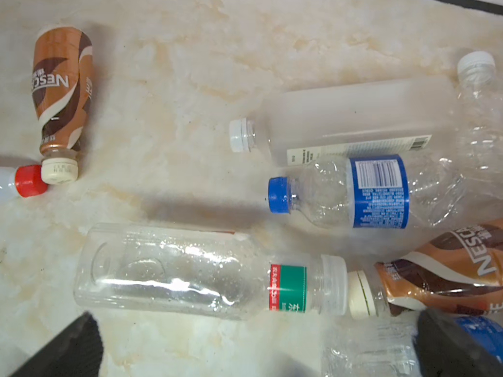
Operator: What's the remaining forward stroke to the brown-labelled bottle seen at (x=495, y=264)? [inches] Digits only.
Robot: 4
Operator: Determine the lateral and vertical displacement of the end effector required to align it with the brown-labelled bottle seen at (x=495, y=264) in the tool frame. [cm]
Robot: right by 17, down by 8
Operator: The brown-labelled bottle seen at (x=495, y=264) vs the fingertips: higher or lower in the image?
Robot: higher
